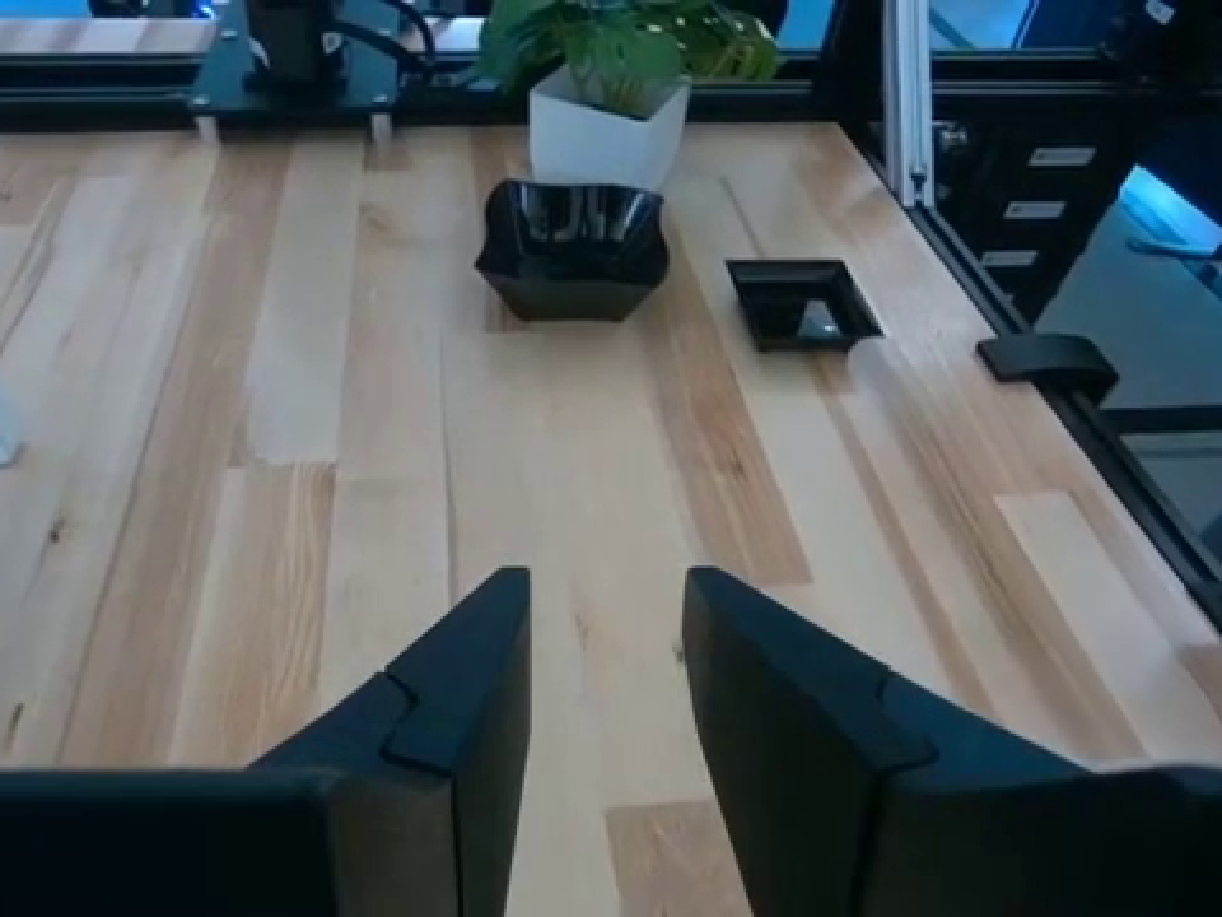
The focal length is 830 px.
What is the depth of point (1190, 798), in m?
0.035
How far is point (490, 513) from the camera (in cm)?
32.0
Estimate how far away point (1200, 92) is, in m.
0.572
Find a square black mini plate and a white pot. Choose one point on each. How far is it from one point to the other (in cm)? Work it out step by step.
Square black mini plate: pixel (805, 314), depth ≈ 40.5 cm
White pot: pixel (596, 149), depth ≈ 42.7 cm
Difference in the image plane ≈ 13.5 cm
Depth difference = 42.7 - 40.5 = 2.2 cm
Total distance = √(difference in the image plane² + depth difference²) = √(13.5² + 2.2²) = 13.7 cm
